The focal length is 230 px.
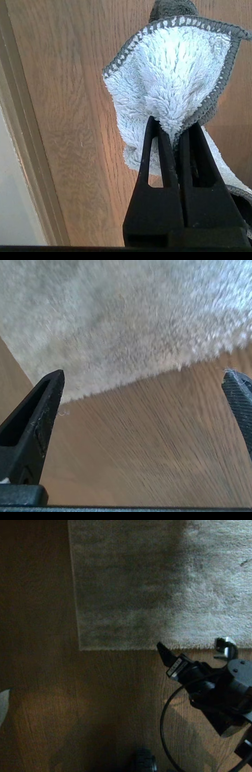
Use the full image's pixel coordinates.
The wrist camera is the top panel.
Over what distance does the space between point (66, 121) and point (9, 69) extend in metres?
0.14

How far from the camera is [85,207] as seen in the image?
0.62 meters

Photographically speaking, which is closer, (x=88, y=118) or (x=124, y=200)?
(x=88, y=118)

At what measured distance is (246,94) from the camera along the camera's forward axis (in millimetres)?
455

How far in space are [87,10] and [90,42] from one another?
0.05m

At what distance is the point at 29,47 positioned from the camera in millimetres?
458

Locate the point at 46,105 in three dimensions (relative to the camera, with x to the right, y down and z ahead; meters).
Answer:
(-0.166, -0.044, 0.504)

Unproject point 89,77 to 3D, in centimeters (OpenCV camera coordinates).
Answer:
(-7.1, -9.9, 47.5)

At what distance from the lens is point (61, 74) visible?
476mm

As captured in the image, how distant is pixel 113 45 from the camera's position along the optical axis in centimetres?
44.6

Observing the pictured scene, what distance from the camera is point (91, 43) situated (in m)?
0.45

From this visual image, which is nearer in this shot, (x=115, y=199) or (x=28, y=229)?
(x=28, y=229)

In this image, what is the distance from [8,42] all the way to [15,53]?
0.92 inches

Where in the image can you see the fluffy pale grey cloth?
[170, 77]

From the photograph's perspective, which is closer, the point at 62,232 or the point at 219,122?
the point at 219,122

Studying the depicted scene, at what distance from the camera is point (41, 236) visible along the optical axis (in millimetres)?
564

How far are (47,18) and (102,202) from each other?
439 mm

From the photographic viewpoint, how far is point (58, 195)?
0.60m
